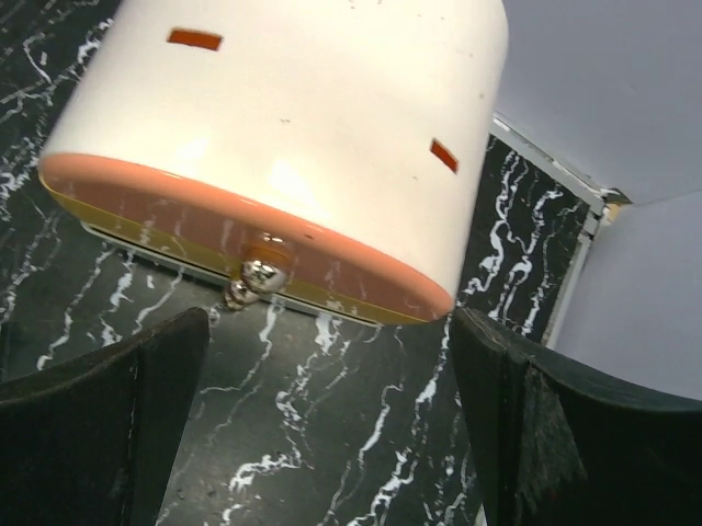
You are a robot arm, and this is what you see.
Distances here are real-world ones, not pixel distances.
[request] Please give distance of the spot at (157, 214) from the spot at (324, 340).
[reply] 24.9 centimeters
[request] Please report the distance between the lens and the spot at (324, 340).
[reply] It's roughly 41.4 centimeters from the lens.
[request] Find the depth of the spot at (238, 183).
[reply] Looks like 15.6 centimeters.
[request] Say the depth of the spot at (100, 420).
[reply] Estimated at 8.1 centimeters.
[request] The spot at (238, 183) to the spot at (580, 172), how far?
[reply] It comes to 52.4 centimeters.
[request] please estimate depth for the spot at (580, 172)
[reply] I'd estimate 54.9 centimeters.
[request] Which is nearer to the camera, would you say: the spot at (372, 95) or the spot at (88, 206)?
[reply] The spot at (372, 95), it seems.
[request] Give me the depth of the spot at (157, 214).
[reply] I'd estimate 19.1 centimeters.
